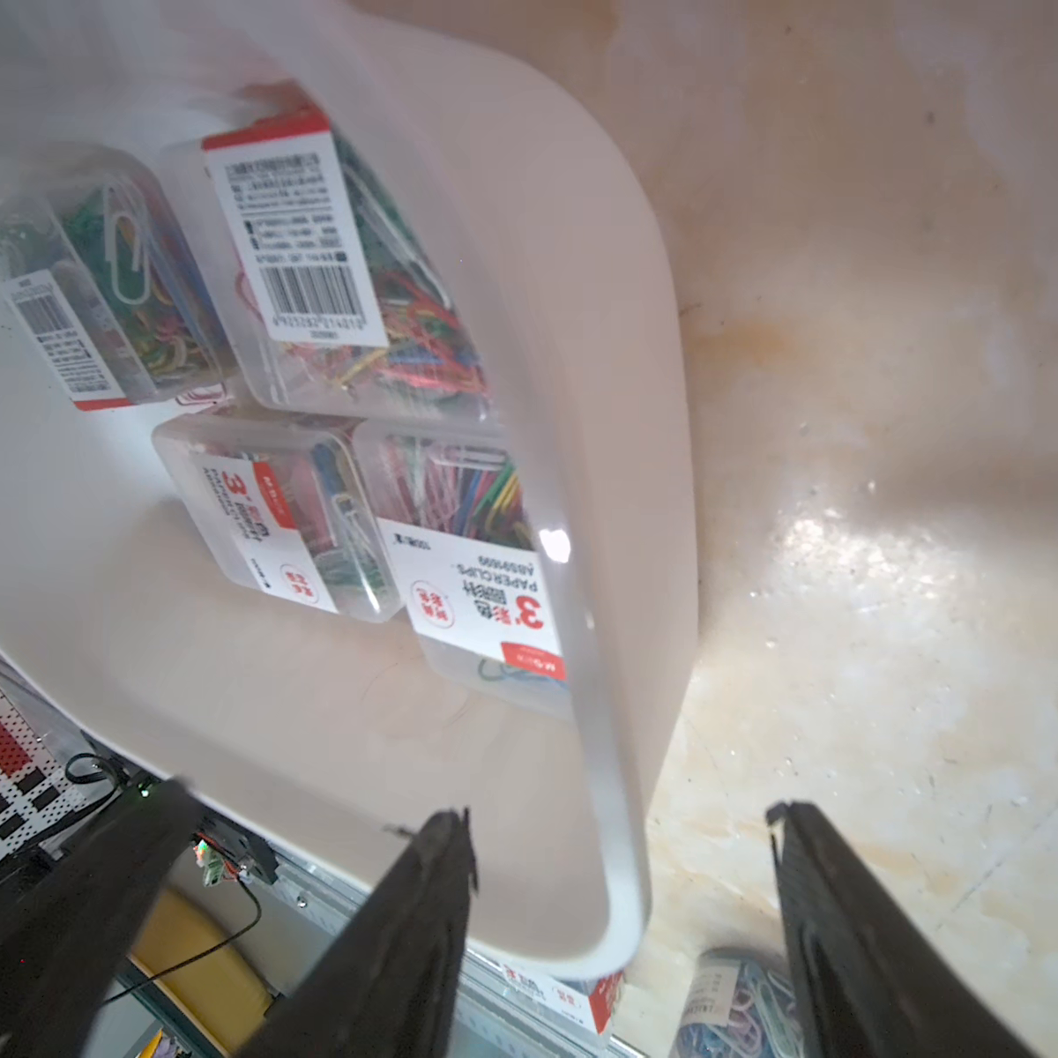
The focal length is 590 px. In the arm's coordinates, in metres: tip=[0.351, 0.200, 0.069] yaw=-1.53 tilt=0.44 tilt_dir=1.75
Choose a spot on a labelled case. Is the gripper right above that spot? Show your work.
Labelled case: pixel (85, 248)
Spot straight below the gripper: (622, 854)
Gap right in the picture ≈ -0.150 m
Gap up in the picture ≈ 0.074 m
Picture right, in the arm's axes = (cos(yaw), sin(yaw)) = (cos(-1.53), sin(-1.53)) = (0.041, -0.999)
Picture up, in the arm's axes = (-sin(yaw), cos(yaw)) = (0.999, 0.041)
Move = gap right × picture right + gap up × picture up = -0.150 × (0.041, -0.999) + 0.074 × (0.999, 0.041) = (0.068, 0.153) m
Target = tip + move = (0.351, 0.200) + (0.068, 0.153) = (0.419, 0.353) m
Distance to move = √(0.068² + 0.153²) = 0.167 m
Lined up (within 0.02 m)? 0.167 ≥ 0.02, so no
